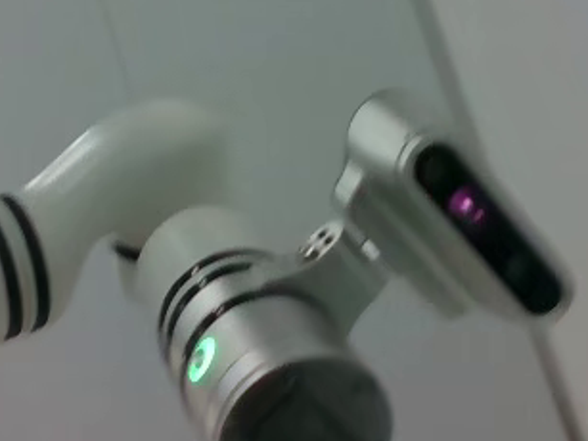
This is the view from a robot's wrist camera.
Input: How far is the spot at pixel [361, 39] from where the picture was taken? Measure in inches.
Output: 56.6 inches
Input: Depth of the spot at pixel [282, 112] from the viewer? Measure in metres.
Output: 1.442 metres
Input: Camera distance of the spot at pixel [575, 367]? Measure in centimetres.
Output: 136.9 centimetres
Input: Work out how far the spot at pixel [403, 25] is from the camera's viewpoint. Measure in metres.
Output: 1.436 metres
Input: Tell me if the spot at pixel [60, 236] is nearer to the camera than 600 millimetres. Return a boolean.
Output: true
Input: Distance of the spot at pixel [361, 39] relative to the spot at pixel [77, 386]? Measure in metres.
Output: 0.559 metres
